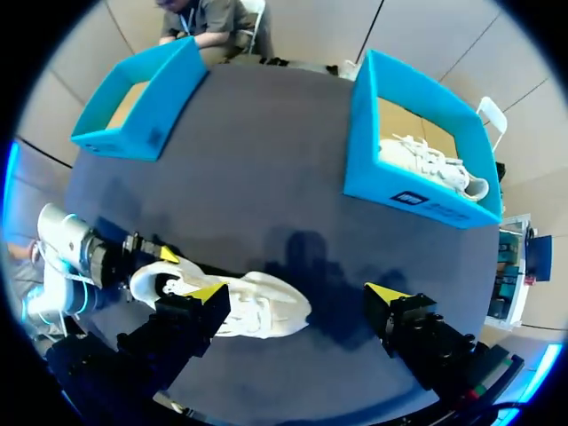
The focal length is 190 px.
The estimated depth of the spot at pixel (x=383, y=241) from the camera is 33 centimeters.
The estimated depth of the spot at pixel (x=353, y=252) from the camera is 33 centimeters.
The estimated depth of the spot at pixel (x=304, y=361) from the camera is 29 centimeters.
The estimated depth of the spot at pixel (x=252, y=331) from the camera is 21 centimeters.
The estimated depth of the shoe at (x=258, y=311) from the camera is 22 centimeters.
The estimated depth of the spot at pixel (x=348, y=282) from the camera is 32 centimeters.
